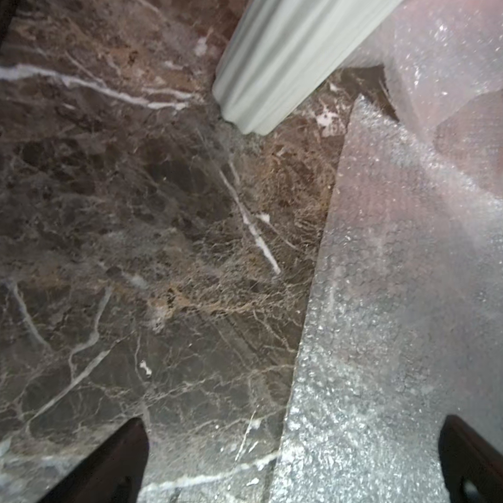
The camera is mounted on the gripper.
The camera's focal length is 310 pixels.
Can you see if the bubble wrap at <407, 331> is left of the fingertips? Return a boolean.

False

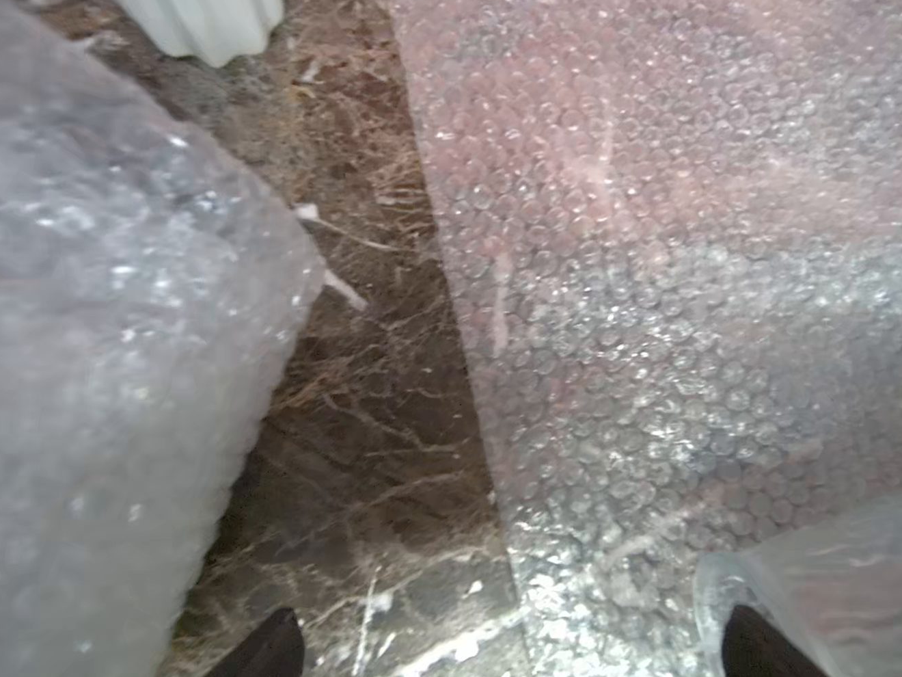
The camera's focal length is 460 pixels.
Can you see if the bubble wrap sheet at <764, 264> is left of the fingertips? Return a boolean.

False

